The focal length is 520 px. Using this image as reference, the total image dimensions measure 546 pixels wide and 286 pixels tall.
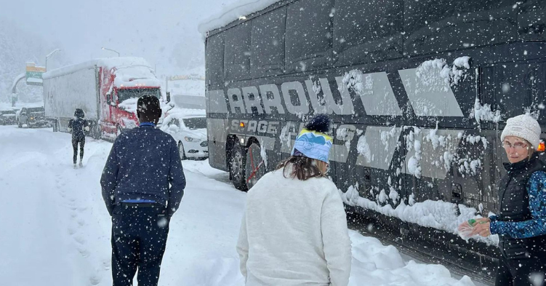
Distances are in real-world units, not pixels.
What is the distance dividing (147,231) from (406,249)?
13.4 feet

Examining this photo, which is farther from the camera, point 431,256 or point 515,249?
point 431,256

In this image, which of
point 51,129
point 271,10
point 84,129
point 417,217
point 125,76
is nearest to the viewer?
point 417,217

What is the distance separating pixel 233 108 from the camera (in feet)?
37.3

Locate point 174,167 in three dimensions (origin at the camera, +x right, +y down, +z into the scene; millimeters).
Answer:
(-820, 208, 4352)

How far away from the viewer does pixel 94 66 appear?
85.9 feet

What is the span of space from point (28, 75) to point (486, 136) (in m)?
79.8

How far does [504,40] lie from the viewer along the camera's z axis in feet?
16.5

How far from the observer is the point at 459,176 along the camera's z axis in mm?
5579

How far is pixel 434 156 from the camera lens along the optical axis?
233 inches

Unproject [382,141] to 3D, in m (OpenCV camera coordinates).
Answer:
(1.40, -0.01, 6.76)

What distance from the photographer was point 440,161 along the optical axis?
19.1 feet

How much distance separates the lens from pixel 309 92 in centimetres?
834

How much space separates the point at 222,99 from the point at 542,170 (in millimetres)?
9462

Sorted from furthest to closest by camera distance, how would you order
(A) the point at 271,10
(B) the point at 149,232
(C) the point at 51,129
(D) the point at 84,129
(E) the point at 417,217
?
1. (C) the point at 51,129
2. (D) the point at 84,129
3. (A) the point at 271,10
4. (E) the point at 417,217
5. (B) the point at 149,232

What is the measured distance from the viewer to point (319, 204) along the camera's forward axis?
2.32m

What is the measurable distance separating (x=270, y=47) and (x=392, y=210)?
4.25 metres

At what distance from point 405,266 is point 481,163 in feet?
4.37

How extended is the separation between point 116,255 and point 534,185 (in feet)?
10.3

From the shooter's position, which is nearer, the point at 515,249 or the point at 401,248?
the point at 515,249

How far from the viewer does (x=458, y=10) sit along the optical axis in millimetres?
5624

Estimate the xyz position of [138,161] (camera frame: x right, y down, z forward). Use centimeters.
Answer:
(-109, 15, 421)

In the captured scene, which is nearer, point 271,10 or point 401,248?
point 401,248
